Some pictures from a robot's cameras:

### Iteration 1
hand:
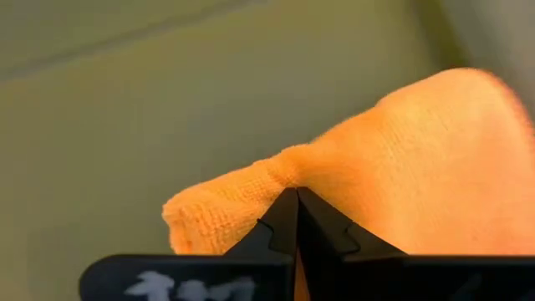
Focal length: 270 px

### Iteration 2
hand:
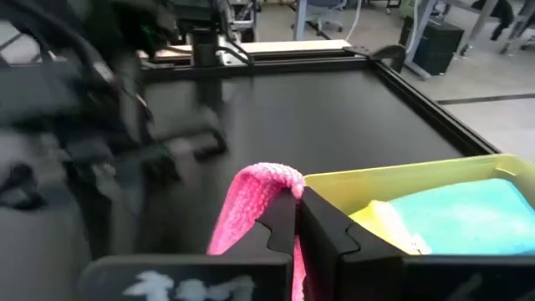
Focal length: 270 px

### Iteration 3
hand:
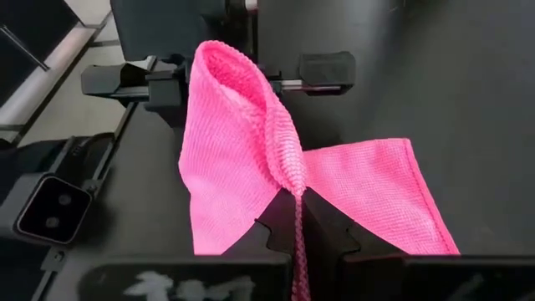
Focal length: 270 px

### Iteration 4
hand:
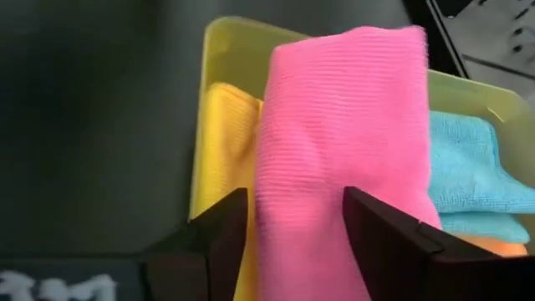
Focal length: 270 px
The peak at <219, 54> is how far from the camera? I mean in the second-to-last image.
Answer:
11.5cm
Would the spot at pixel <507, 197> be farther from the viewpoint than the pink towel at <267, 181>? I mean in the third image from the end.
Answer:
Yes
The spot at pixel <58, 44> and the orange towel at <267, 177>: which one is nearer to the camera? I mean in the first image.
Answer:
The orange towel at <267, 177>
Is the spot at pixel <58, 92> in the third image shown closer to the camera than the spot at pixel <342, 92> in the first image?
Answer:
No
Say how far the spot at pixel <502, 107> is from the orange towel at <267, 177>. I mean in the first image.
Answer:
10.2cm
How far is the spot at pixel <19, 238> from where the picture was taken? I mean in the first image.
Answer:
10.8cm
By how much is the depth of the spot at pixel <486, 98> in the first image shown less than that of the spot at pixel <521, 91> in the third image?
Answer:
9.6cm
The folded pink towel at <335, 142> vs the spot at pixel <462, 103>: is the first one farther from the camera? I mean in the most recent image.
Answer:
No
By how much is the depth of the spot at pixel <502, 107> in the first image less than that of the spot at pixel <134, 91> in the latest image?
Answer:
6.8cm
